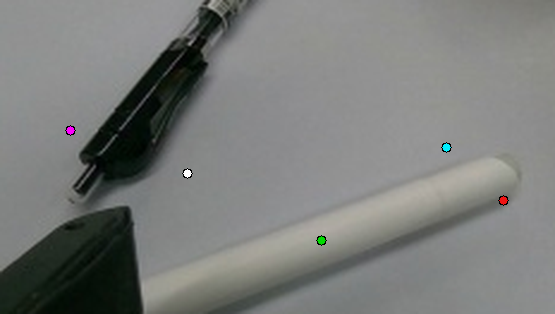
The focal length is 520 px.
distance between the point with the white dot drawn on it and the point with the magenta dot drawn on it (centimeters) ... 3.8
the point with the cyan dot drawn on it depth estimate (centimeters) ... 16.3
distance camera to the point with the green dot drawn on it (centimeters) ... 13.2
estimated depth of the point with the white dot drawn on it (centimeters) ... 15.2
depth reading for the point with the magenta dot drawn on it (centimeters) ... 15.9
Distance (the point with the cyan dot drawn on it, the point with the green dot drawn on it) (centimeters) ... 5.8
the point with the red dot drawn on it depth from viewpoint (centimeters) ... 15.2
